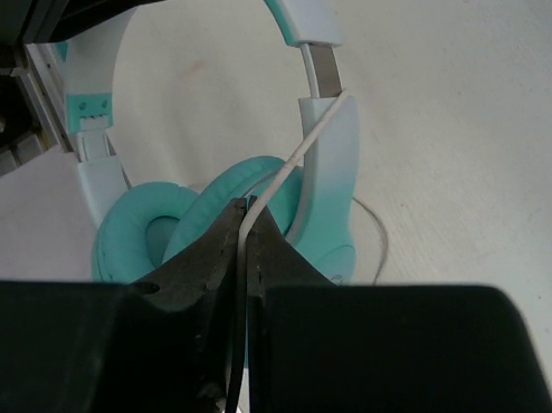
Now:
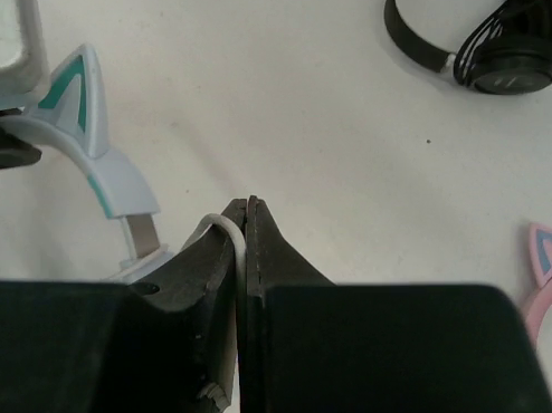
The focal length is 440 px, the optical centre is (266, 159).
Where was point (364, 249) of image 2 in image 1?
[493, 199]
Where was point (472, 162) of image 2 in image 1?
out of view
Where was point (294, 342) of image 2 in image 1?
on the gripper
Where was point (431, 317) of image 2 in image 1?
on the gripper
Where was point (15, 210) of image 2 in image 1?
[148, 114]
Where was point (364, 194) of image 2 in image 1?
[501, 144]
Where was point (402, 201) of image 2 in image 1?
[542, 156]
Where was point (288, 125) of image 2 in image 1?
[427, 62]
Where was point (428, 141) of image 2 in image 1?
out of view
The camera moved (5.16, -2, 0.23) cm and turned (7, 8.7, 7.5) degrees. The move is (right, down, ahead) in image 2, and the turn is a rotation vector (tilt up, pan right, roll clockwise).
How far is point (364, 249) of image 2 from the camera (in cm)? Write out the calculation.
In image 1: (493, 199)
Lens distortion: small
Corrected for the turn = (493, 199) rotated by (-7, -8.7, -7.5) degrees = (423, 225)
Disparity in x = 423 - 364 = 59 px
Pixels from centre = 423 - 266 = 157 px
Depth = (focal length * move right - pixels from centre * move ahead) / disparity = (440 * 5.16 - 157 * 0.23) / 59 = (2270.4 - 36.11) / 59 = 2234.29 / 59 = 37.9 cm
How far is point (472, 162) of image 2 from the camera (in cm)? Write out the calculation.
In image 1: out of view, so can't triangulate
Depth by eye: about 39.4 cm
